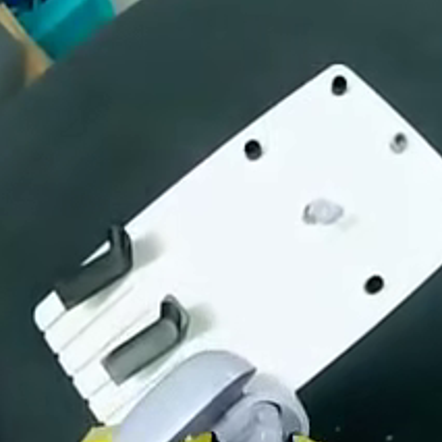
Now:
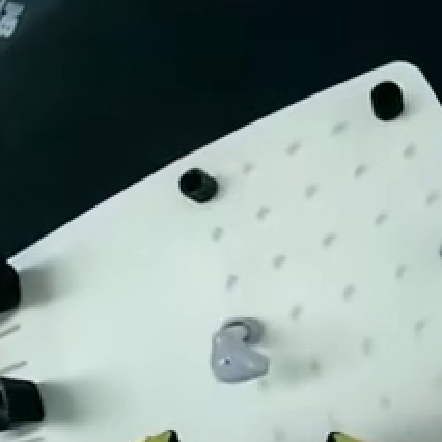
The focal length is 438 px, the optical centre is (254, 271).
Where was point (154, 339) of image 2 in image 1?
[257, 241]
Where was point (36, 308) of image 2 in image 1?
[145, 266]
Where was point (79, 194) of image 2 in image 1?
[153, 183]
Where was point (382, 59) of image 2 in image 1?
[326, 62]
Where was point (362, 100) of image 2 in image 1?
[326, 87]
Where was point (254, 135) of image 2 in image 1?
[273, 117]
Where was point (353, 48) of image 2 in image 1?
[306, 62]
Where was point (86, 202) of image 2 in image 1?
[161, 186]
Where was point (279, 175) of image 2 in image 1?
[296, 133]
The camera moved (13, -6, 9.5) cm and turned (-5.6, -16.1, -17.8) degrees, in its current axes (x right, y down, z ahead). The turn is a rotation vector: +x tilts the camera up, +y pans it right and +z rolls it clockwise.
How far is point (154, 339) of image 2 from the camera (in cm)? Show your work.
Same point in image 1: (257, 241)
Lens distortion: small
Corrected for the turn = (257, 241) rotated by (5.6, 16.1, 17.8) degrees = (399, 218)
Shift in x = 399 − 154 = 245 px
Pixels from centre = 399 − 254 = 145 px
Depth = (focal length × move right − pixels from centre × move ahead) ÷ shift = (438 × 13 − 145 × 9.5) ÷ 245 = (5694 − 1377.5) ÷ 245 = 4316.5 ÷ 245 = 17.6 cm
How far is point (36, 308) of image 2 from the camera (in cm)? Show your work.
Same point in image 1: (145, 266)
Lens distortion: too large to triangulate
Depth ≈ 20.1 cm
